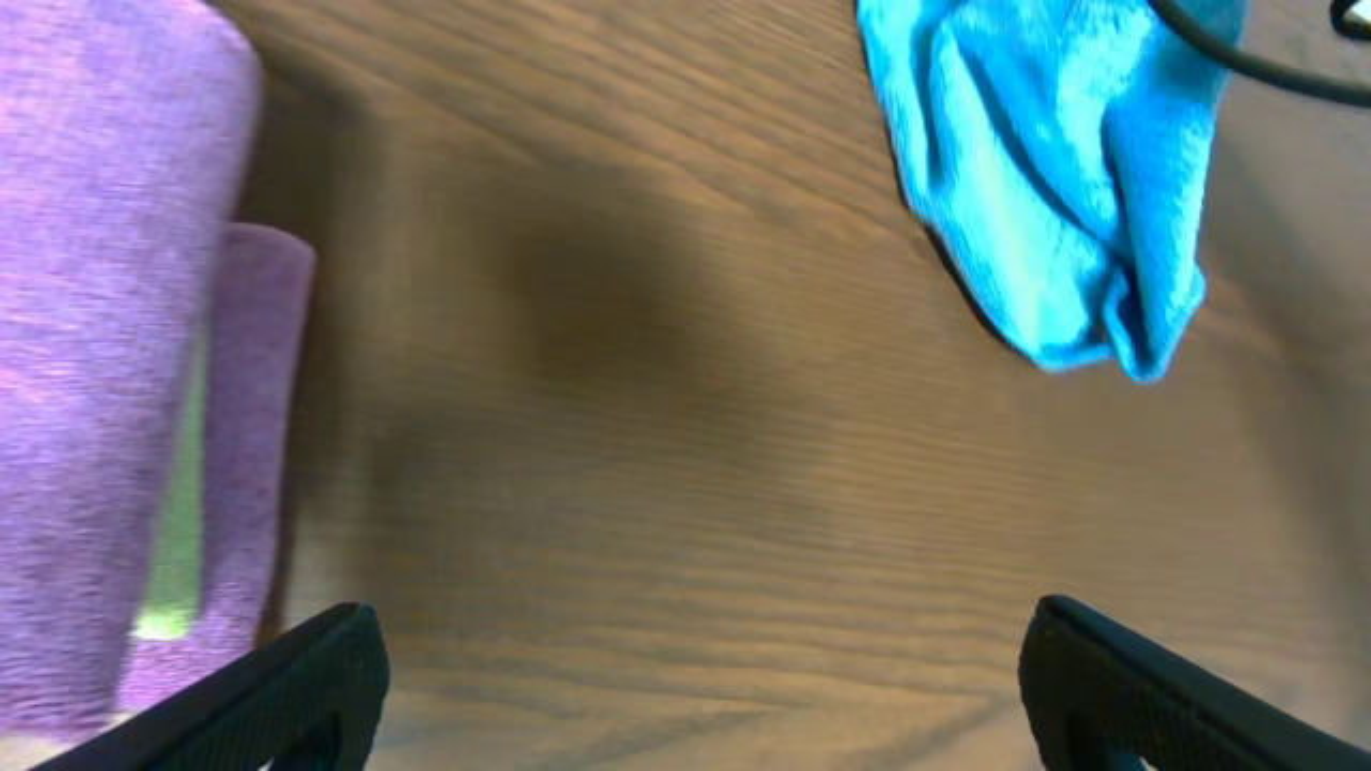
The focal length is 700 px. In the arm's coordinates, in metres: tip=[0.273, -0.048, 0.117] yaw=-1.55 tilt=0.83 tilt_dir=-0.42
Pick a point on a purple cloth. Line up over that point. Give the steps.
Purple cloth: at (131, 78)
Going straight down, the gripper lands at: (506, 603)
Error right in the image ≈ -0.084 m
Error up in the image ≈ 0.083 m
Image right, in the arm's axes = (cos(yaw), sin(yaw)) = (cos(-1.55), sin(-1.55)) = (0.021, -1.000)
Image up, in the arm's axes = (-sin(yaw), cos(yaw)) = (1.000, 0.021)
Move = error right · image right + error up · image up = -0.084 · (0.021, -1.000) + 0.083 · (1.000, 0.021) = (0.081, 0.086) m
New position = tip + move = (0.273, -0.048) + (0.081, 0.086) = (0.354, 0.038) m
Distance to move = √(0.081² + 0.086²) = 0.118 m
Lined up already (within 0.02 m)? 0.118 ≥ 0.02, so no
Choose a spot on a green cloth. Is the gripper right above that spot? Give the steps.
Green cloth: at (168, 613)
Going straight down, the gripper lands at: (506, 603)
Error right in the image ≈ -0.075 m
Error up in the image ≈ -0.001 m
Image right, in the arm's axes = (cos(yaw), sin(yaw)) = (cos(-1.55), sin(-1.55)) = (0.021, -1.000)
Image up, in the arm's axes = (-sin(yaw), cos(yaw)) = (1.000, 0.021)
Move = error right · image right + error up · image up = -0.075 · (0.021, -1.000) + (-0.001) · (1.000, 0.021) = (-0.003, 0.075) m
New position = tip + move = (0.273, -0.048) + (-0.003, 0.075) = (0.270, 0.027) m
Distance to move = √((-0.003)² + 0.075²) = 0.075 m
Lined up (within 0.02 m)? 0.075 ≥ 0.02, so no
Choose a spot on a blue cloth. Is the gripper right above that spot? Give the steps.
Blue cloth: at (1050, 97)
Going straight down, the gripper lands at: (506, 603)
Error right in the image ≈ 0.221 m
Error up in the image ≈ 0.220 m
Image right, in the arm's axes = (cos(yaw), sin(yaw)) = (cos(-1.55), sin(-1.55)) = (0.021, -1.000)
Image up, in the arm's axes = (-sin(yaw), cos(yaw)) = (1.000, 0.021)
Move = error right · image right + error up · image up = 0.221 · (0.021, -1.000) + 0.220 · (1.000, 0.021) = (0.225, -0.216) m
New position = tip + move = (0.273, -0.048) + (0.225, -0.216) = (0.498, -0.264) m
Distance to move = √(0.225² + (-0.216)²) = 0.312 m
Lined up (within 0.02 m)? 0.312 ≥ 0.02, so no
